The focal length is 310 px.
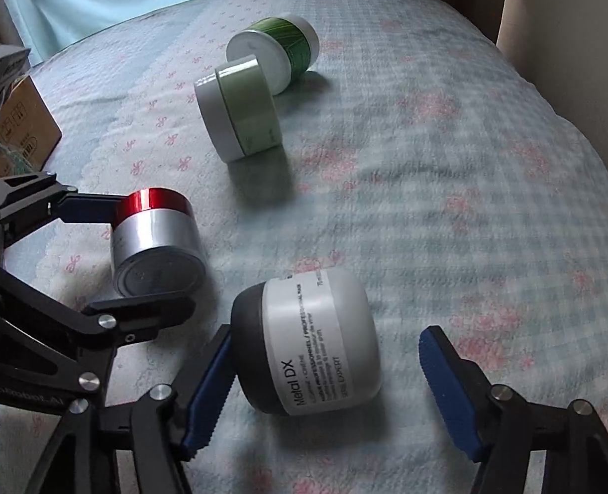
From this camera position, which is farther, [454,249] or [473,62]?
[473,62]

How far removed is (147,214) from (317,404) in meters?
0.114

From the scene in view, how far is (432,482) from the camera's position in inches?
3.70

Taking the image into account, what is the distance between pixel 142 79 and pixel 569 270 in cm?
46.9

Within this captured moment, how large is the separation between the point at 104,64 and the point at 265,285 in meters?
0.535

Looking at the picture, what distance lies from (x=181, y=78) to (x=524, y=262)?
36.6 centimetres

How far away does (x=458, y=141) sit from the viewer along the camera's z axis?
0.199m

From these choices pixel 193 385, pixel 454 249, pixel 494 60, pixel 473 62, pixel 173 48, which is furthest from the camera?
pixel 173 48

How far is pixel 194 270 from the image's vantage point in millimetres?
148

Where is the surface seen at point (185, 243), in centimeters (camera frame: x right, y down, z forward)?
(-5.7, -0.2, 13.9)

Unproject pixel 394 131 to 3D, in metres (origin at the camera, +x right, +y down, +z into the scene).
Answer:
(0.066, -0.086, 0.208)

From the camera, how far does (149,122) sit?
252 millimetres

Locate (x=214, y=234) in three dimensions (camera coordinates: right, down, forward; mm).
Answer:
(-55, -8, 180)

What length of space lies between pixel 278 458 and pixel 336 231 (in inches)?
4.76

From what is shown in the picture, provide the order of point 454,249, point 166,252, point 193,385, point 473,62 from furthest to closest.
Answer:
point 473,62, point 454,249, point 166,252, point 193,385

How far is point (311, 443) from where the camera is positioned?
111 millimetres

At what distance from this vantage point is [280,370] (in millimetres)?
89

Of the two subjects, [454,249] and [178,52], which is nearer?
[454,249]

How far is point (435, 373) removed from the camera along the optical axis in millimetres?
93

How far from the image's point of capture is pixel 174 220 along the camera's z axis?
141 millimetres

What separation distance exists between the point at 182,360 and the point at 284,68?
0.727 feet

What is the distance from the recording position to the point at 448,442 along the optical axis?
0.103 m
